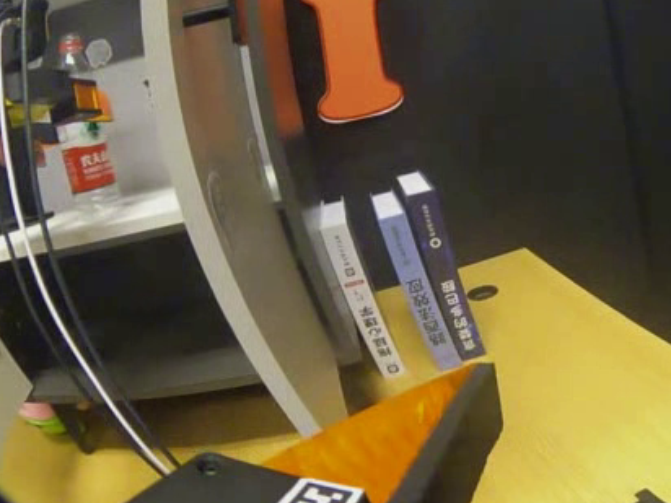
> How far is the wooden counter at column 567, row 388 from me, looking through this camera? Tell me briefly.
It's about 58.5 cm away.
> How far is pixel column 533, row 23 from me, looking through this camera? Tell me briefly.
It's about 88.1 cm away.
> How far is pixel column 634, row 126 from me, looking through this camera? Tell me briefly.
It's about 91.4 cm away.
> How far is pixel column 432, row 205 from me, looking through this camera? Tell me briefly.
It's about 65.2 cm away.
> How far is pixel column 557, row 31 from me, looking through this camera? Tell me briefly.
It's about 88.2 cm away.
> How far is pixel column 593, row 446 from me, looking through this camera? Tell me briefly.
It's about 47.8 cm away.
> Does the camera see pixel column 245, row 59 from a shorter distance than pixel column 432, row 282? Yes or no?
yes
